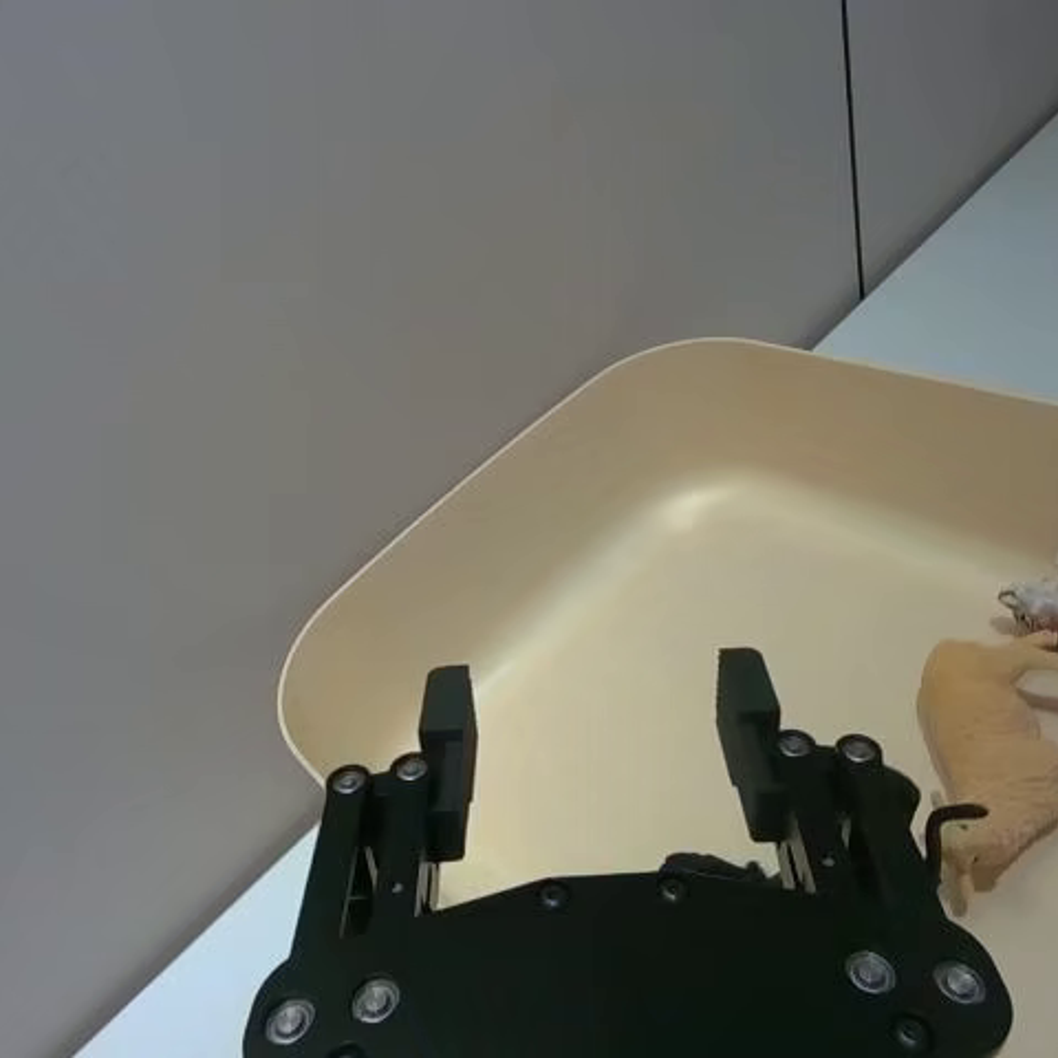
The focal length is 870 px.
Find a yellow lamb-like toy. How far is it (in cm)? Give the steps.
Position in the image: (1003, 776)
Edge pixels: (946, 642), (1049, 824)
Span in pixels = sqrt((1049 - 946)^2 + (824 - 642)^2) = 209 px
Actual span ≈ 6.6 cm
Distance = focal length * actual span / span in pixels = 870 * 6.6 / 209 = 27.5 cm
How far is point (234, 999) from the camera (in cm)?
29.3
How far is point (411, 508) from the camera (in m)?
0.328
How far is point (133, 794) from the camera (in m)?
0.287
